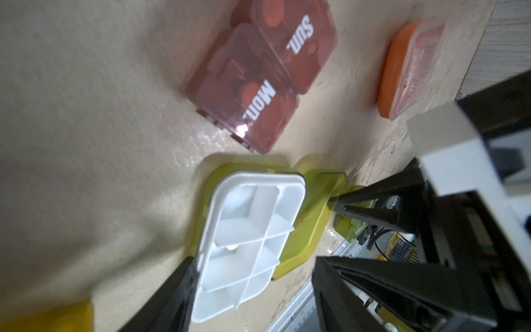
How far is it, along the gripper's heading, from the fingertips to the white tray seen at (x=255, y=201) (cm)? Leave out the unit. 2.5
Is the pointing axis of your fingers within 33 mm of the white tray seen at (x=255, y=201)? yes
